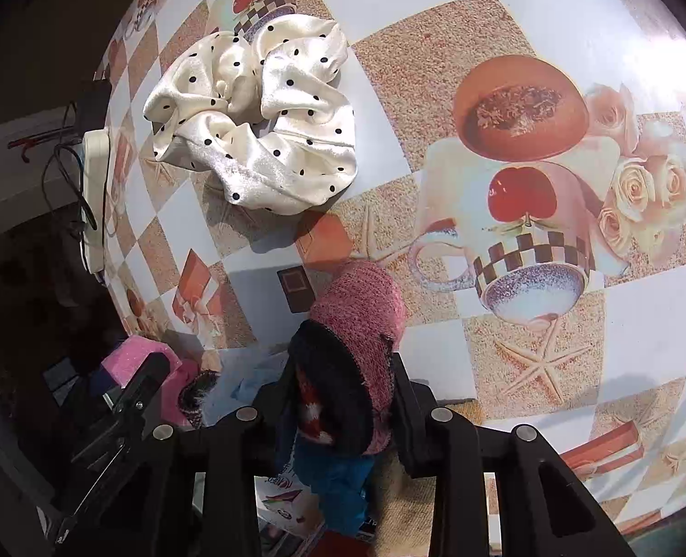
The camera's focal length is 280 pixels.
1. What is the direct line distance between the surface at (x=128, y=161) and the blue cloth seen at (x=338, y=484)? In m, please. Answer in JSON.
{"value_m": 0.306}
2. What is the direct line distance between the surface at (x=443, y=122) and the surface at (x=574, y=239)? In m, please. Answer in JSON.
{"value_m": 0.066}
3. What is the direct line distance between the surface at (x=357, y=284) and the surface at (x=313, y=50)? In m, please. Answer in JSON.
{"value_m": 0.092}
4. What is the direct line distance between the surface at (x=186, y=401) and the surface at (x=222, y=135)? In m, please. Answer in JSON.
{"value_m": 0.216}
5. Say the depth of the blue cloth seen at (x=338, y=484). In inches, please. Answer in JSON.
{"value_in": 3.8}
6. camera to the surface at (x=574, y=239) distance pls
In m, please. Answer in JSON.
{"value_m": 0.078}
